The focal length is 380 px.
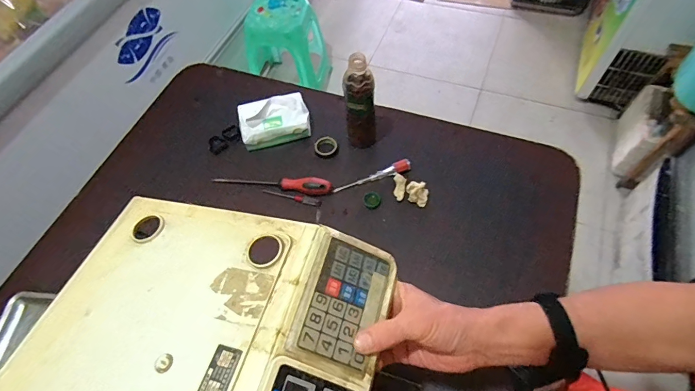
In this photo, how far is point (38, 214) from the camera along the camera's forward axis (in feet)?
4.539

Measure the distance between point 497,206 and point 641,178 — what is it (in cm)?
112.9

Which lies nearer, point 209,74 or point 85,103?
point 209,74

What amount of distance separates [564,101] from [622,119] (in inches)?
9.84

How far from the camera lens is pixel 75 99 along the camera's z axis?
4.810 ft

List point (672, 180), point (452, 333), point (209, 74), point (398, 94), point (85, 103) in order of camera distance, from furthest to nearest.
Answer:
point (398, 94) > point (85, 103) > point (672, 180) > point (209, 74) > point (452, 333)

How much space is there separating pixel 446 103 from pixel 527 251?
4.571 ft

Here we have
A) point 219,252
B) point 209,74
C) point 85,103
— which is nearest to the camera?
point 219,252

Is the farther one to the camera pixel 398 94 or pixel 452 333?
pixel 398 94

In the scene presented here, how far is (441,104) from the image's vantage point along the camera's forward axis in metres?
1.958

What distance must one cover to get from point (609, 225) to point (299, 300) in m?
1.672

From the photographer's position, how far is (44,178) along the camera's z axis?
1.416 metres

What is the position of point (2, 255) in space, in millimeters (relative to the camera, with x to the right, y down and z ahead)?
(-1144, 199, 1265)

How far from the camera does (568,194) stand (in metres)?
0.729

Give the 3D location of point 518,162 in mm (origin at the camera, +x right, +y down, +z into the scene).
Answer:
(347, -67, 771)

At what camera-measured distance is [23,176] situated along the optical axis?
4.473 ft

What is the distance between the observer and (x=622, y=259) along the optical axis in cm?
136.5

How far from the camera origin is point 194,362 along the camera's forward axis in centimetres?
32.9

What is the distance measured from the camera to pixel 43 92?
4.553 feet

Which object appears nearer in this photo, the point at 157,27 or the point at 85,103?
the point at 157,27

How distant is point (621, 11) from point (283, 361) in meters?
1.808

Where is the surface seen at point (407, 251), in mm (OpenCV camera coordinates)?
(110, 102, 697)

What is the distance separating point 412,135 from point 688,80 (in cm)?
108.3
